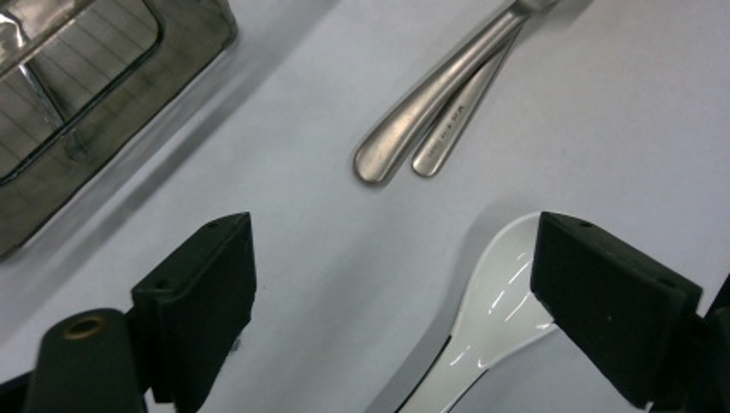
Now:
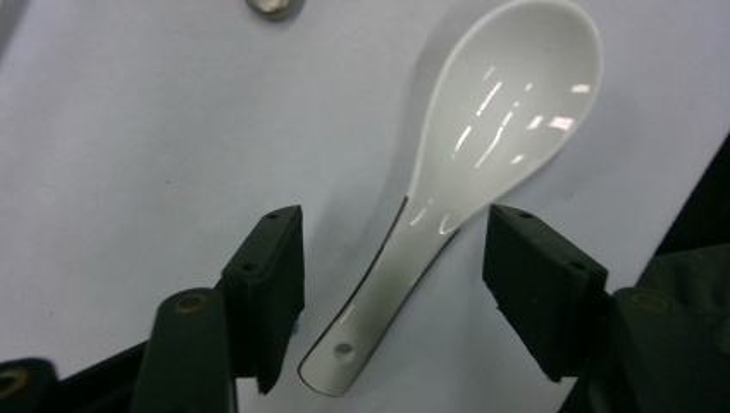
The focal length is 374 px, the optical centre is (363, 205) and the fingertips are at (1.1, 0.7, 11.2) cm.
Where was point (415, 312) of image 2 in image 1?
out of view
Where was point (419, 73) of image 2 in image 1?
[468, 241]
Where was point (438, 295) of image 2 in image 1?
out of view
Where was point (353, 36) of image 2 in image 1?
[423, 207]
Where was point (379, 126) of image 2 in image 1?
[434, 275]
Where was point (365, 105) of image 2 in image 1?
[425, 258]
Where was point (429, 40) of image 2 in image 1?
[477, 219]
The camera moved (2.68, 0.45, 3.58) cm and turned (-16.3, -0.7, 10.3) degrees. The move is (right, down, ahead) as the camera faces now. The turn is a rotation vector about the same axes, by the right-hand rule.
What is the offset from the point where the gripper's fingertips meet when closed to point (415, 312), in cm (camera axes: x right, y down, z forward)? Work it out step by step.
In image 1: out of view, so can't triangulate
Depth ≈ 12.2 cm
Right of the camera = (x - centre x) × depth / focal length = (415 - 363) × 12.2 / 374 = 1.7 cm
Down from the camera = (y - centre y) × depth / focal length = (312 - 205) × 12.2 / 374 = 3.5 cm
From the fingertips = (right, down, depth) - fingertips = (1.7, 3.5, 12.2) - (1.1, 0.7, 11.2) = (0.6, 2.8, 1.0) cm
Would the fingertips close on that exact spot? no
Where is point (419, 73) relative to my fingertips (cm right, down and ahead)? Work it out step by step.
In image 1: (468, 241)
Lens distortion: small
Without the rotation = (468, 241) rotated by (16.3, 0.7, -10.3) degrees = (470, 114)
Shift in x = 470 - 419 = 51 px
Pixels from centre = 470 - 363 = 107 px
Depth = (focal length × move right - pixels from centre × move ahead) / shift = (374 × 2.68 - 107 × 3.58) / 51 = (1002.32 - 383.06) / 51 = 619.26 / 51 = 12.1 cm
Right of the camera = (x - centre x) × depth / focal length = (419 - 363) × 12.1 / 374 = 1.8 cm
Down from the camera = (y - centre y) × depth / focal length = (73 - 205) × 12.1 / 374 = -4.3 cm
From the fingertips = (right, down, depth) - fingertips = (1.8, -4.3, 12.1) - (1.1, 0.7, 11.2) = (0.7, -5.0, 0.9) cm
Would the fingertips close on that exact spot? no
